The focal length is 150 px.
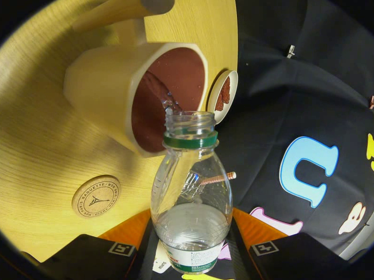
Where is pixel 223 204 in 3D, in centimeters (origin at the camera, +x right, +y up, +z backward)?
(2.3, -4.8, -9.0)

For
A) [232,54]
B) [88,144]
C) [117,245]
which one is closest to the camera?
[117,245]

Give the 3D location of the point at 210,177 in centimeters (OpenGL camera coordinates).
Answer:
(1.4, -2.6, -8.9)

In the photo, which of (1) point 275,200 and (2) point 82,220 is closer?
(2) point 82,220

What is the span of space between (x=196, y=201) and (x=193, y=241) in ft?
0.126

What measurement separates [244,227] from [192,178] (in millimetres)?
59

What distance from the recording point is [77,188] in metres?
0.167

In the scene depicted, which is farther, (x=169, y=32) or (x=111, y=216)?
(x=111, y=216)

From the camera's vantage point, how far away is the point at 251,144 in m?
0.614

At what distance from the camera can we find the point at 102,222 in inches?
9.33

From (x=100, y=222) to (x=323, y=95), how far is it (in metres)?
1.128

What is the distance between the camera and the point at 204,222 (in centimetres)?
8.5

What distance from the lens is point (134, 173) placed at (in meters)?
0.288

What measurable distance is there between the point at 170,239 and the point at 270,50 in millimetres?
1088

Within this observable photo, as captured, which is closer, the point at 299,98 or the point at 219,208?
the point at 219,208

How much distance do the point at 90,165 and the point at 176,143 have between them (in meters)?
0.167

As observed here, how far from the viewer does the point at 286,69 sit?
689 millimetres

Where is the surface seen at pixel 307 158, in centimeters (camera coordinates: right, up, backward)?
(52.0, -8.8, -51.8)

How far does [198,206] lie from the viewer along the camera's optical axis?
86 millimetres

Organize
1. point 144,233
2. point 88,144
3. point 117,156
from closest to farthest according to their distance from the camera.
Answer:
point 144,233 → point 88,144 → point 117,156

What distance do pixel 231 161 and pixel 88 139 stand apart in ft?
1.796

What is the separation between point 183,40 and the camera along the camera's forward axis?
222mm

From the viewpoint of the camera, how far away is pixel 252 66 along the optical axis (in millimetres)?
771
